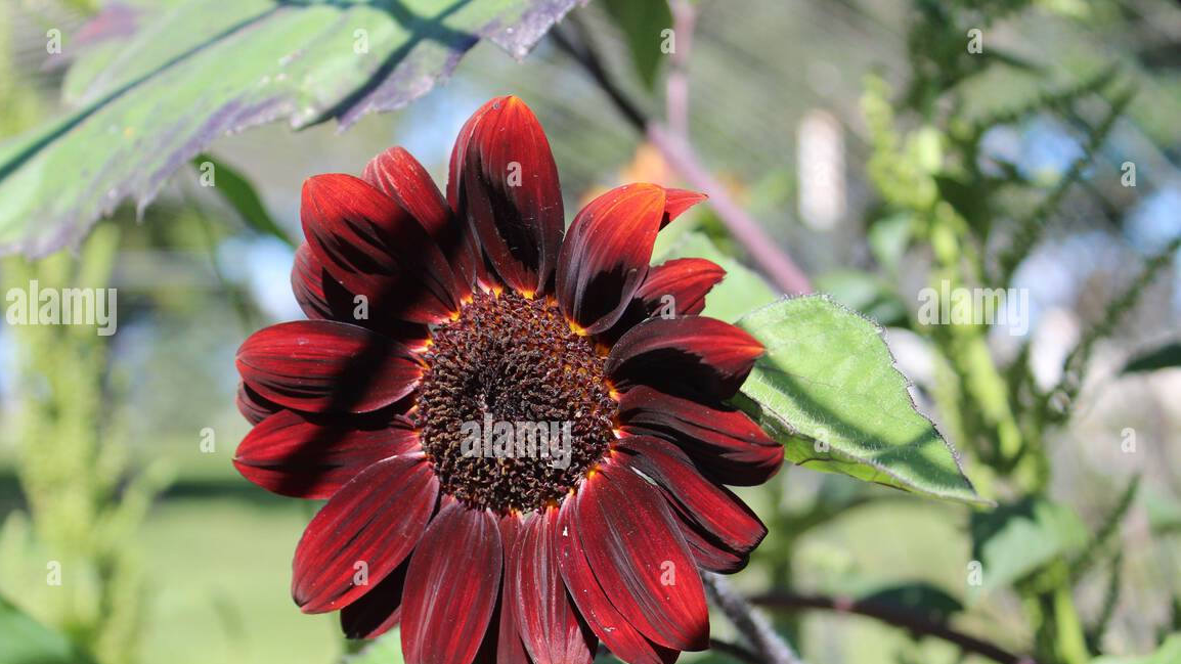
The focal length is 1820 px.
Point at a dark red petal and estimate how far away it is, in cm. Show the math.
Pixel: (508, 200)
Opposite edges: (489, 104), (532, 293)
Span in pixels = sqrt((532 - 489)**2 + (293 - 104)**2) = 194 px
Actual span ~ 3.6 cm
Depth = focal length * actual span / span in pixels = 1820 * 3.6 / 194 = 33.8 cm
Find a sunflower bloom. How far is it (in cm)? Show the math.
Pixel: (506, 416)
Opposite edges: (388, 150), (627, 662)
Span in pixels = sqrt((627 - 388)**2 + (662 - 150)**2) = 565 px
Actual span ~ 10.5 cm
Depth = focal length * actual span / span in pixels = 1820 * 10.5 / 565 = 33.8 cm
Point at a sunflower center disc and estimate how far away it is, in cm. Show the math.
Pixel: (514, 403)
Opposite edges: (502, 295), (521, 510)
Span in pixels = sqrt((521 - 502)**2 + (510 - 295)**2) = 216 px
Actual span ~ 4.2 cm
Depth = focal length * actual span / span in pixels = 1820 * 4.2 / 216 = 35.4 cm
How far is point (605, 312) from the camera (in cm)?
33.5
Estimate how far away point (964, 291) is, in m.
0.44
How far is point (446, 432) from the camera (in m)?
0.35
